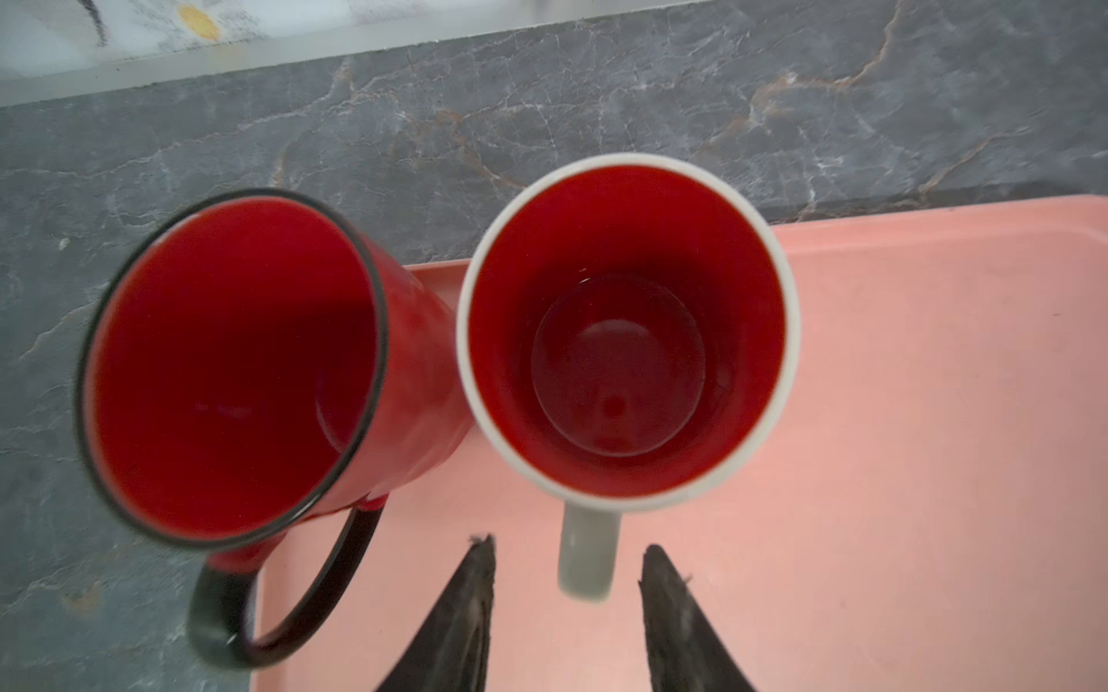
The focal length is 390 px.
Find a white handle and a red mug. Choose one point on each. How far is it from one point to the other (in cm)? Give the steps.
White handle: at (587, 557), depth ~ 10.2 cm
Red mug: at (240, 371), depth ~ 13.9 cm
Gap in the image plane ~ 13.1 cm
Depth gap = 13.9 - 10.2 = 3.7 cm
Total distance = sqrt(gap in the image plane**2 + depth gap**2) = sqrt(13.1**2 + 3.7**2) = 13.6 cm
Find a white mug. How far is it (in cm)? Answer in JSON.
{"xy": [624, 335], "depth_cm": 17.5}
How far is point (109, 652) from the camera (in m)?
0.18
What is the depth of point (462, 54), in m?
0.22
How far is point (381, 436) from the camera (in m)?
0.10
